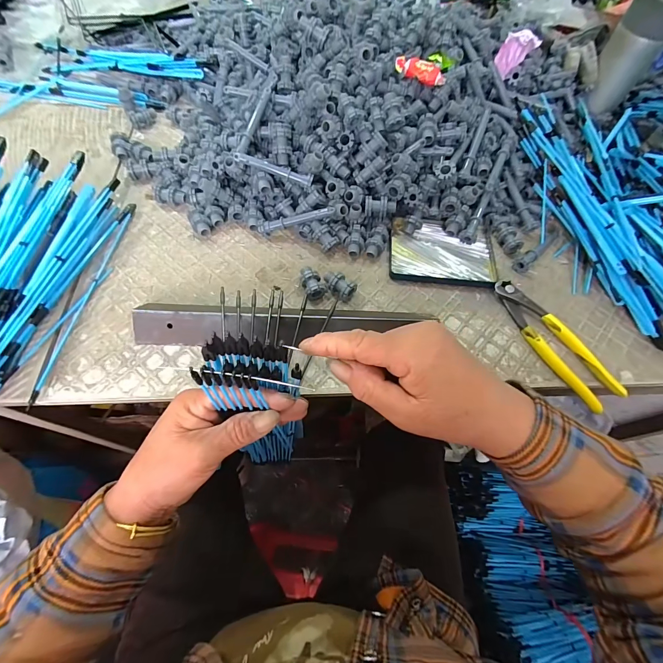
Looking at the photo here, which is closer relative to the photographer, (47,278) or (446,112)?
(47,278)

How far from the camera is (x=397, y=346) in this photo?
0.645 ft

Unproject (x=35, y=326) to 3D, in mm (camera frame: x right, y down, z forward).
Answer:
(-302, -5, 348)

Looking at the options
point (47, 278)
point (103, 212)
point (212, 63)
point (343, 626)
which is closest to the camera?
point (343, 626)

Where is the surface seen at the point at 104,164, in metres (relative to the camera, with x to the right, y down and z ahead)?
(-0.322, -0.237, 0.483)

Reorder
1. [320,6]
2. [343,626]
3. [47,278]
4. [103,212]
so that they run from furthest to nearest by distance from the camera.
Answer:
[320,6]
[103,212]
[47,278]
[343,626]

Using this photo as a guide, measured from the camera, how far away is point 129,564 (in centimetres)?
23.6

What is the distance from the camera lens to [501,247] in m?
0.443

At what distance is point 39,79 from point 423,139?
0.617 m

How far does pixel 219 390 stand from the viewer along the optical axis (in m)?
0.245

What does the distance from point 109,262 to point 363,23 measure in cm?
43.7

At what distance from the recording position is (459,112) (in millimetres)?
436

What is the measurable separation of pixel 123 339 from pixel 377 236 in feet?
1.017

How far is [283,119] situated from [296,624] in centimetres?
53.6

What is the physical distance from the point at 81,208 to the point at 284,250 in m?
0.231

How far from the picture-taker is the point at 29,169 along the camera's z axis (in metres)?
0.374

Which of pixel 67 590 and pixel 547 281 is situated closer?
pixel 67 590

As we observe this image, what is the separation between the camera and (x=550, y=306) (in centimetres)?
40.4

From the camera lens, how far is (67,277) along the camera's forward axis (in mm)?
375

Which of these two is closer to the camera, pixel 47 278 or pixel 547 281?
pixel 47 278

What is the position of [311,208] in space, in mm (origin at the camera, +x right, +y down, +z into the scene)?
(-25, -150, 416)

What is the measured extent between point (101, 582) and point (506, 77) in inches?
27.79

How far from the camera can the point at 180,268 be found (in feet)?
1.335
